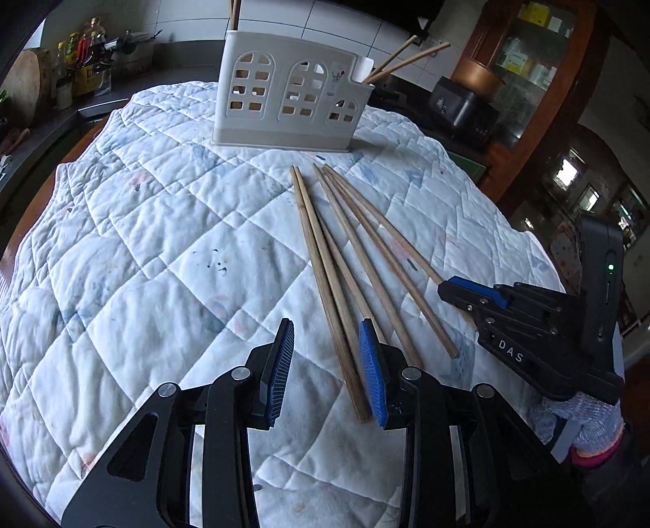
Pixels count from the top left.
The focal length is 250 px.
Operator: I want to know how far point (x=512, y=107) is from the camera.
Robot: 791 millimeters
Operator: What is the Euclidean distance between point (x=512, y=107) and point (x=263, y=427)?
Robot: 1425 millimeters
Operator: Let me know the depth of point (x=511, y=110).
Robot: 804 millimeters
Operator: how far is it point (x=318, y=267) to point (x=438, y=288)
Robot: 110 millimeters
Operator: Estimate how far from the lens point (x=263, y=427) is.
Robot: 66 millimeters
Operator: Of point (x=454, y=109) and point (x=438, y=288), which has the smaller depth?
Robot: point (x=438, y=288)
